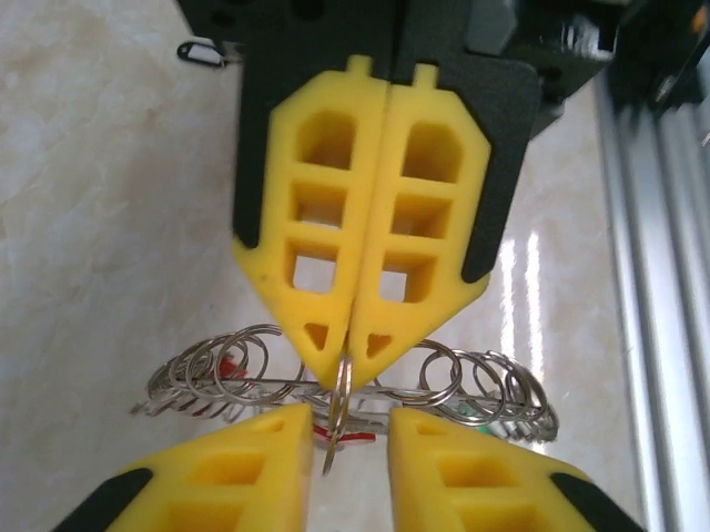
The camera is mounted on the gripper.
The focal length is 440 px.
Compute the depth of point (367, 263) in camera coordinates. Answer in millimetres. Around 83 mm.
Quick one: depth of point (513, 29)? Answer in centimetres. About 7.3 cm from the camera.
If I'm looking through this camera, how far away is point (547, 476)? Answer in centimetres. Looks like 6.4 cm.
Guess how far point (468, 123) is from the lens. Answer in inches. Close to 3.0 in.
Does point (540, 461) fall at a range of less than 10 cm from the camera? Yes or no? Yes
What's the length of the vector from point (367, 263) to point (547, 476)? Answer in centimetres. Straight line: 4.5 cm.
